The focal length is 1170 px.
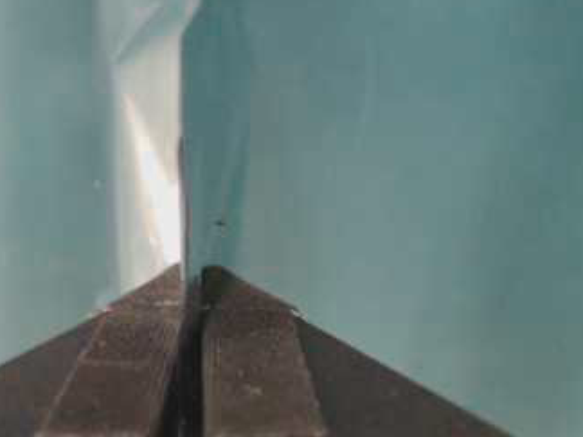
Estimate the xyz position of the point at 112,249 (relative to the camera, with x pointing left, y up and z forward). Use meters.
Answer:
(0.049, -0.008, 0.319)

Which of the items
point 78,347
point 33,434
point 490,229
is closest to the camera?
point 33,434

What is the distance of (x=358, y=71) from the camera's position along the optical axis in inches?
12.07

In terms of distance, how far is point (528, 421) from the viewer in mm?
371

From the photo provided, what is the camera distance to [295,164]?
0.316m

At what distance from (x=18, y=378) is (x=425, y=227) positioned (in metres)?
0.236

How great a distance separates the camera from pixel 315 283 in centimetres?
33.4

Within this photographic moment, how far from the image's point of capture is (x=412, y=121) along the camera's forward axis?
31.6 cm

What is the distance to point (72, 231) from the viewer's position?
1.030 feet

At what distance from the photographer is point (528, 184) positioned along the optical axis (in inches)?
13.03

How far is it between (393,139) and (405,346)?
6.8cm

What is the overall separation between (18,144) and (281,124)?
69 millimetres

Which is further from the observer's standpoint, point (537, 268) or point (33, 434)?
point (537, 268)

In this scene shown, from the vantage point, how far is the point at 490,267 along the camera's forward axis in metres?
0.342

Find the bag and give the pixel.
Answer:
(141, 38)

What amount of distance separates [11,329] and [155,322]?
0.212m

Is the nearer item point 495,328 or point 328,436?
point 328,436

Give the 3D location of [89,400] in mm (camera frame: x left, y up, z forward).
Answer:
(18, -16, 100)
